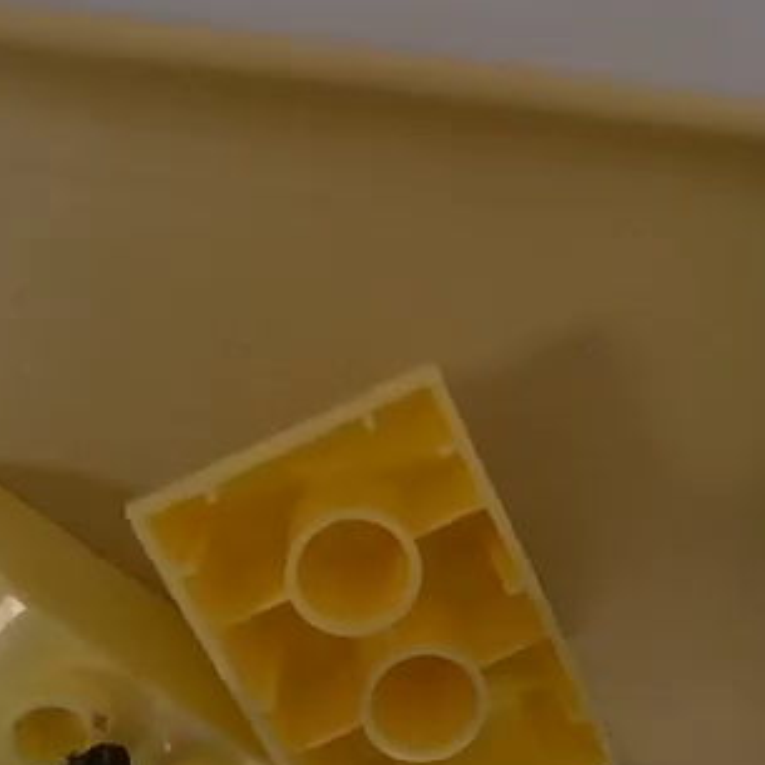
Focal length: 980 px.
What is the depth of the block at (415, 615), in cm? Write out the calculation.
Physical size ≈ 3.3 cm
Endpoints: (239, 700), (529, 562)
Size in pixels = √((529 − 239)² + (700 − 562)²) = 321 px
Distance from the camera = focal length × physical size / size in pixels = 980 × 3.3 / 321 = 10.1 cm
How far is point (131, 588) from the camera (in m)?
0.116
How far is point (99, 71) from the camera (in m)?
0.104
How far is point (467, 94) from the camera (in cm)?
10.9
